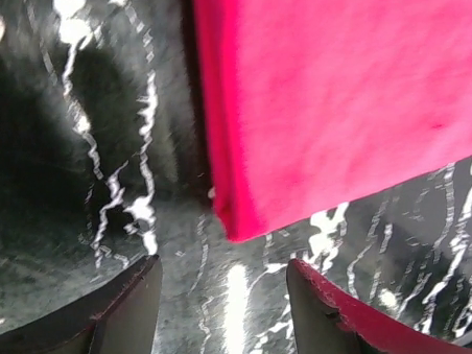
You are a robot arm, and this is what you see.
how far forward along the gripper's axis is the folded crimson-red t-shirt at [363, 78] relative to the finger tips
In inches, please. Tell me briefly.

2.1 inches more.

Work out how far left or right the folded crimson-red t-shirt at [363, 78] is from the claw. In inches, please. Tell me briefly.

About 2.0 inches to the right, I think.

